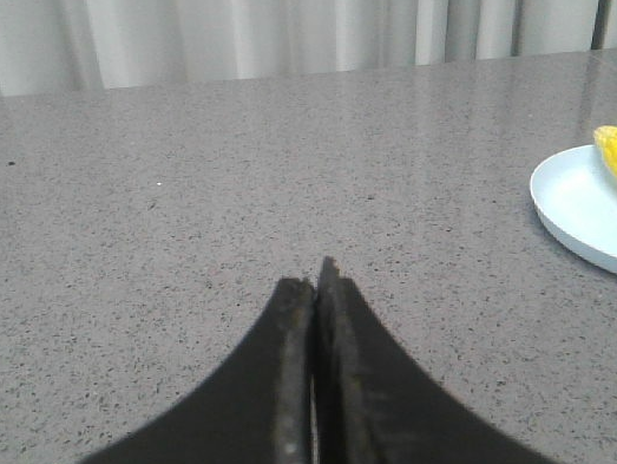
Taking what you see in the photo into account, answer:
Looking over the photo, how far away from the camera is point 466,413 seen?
0.242 ft

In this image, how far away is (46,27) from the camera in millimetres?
711

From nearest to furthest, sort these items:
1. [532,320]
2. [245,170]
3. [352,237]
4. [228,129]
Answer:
[532,320]
[352,237]
[245,170]
[228,129]

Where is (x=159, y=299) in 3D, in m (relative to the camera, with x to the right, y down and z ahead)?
(-0.096, 0.043, 0.380)

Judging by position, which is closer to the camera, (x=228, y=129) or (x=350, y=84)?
(x=228, y=129)

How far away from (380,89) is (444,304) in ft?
1.29

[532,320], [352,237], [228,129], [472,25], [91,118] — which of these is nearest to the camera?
[532,320]

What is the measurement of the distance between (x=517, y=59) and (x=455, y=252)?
0.46m

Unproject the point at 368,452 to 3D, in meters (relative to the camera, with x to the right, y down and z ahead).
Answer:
(0.007, 0.025, 0.068)

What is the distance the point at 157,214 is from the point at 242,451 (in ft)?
1.39

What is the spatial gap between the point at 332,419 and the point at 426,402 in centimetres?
2.0

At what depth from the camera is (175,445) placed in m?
0.06

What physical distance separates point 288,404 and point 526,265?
1.138 ft

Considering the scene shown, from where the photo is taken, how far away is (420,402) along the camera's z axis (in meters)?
0.08

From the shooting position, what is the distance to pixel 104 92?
0.73 m

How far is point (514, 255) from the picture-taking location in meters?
0.40

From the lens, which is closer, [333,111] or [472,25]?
[333,111]

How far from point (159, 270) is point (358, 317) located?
1.062ft

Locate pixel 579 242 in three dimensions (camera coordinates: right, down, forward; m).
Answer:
(0.177, 0.007, 0.378)

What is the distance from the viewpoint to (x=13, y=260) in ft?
1.40

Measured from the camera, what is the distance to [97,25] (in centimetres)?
70.0

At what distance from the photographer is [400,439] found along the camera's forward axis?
6.7cm

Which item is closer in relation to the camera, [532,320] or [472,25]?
[532,320]
